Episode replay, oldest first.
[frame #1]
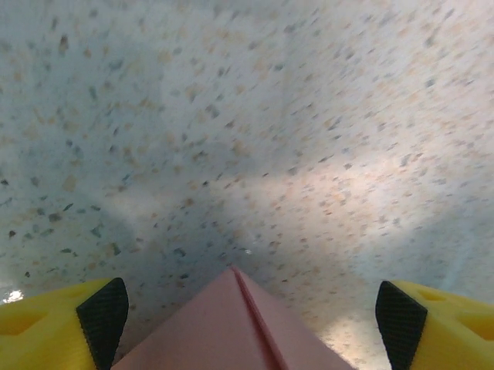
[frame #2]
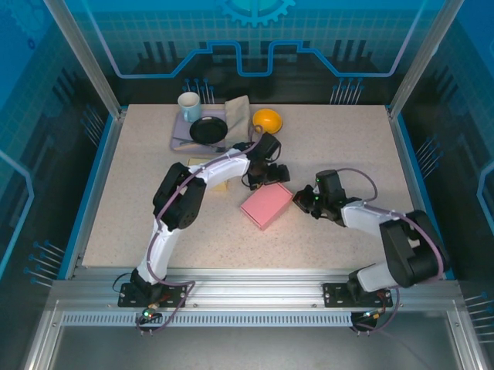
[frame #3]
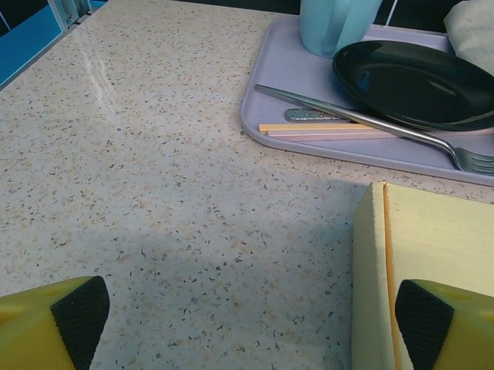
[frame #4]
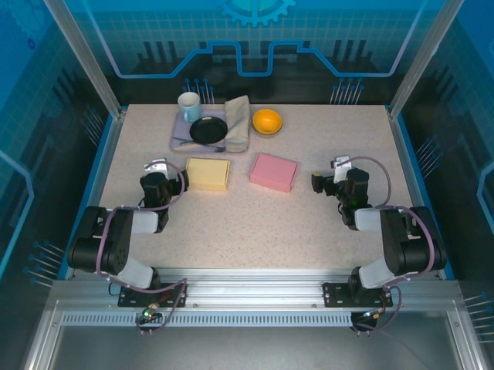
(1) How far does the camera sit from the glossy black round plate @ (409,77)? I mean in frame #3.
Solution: 281 mm
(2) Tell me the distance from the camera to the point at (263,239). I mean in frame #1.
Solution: 123 mm
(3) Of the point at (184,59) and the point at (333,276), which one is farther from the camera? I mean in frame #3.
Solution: the point at (184,59)
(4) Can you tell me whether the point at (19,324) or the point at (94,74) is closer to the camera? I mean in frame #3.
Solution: the point at (19,324)
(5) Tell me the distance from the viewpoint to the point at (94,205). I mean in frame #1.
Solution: 94 mm
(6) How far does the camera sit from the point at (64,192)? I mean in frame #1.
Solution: 89 mm
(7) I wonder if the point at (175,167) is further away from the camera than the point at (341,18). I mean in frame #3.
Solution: no
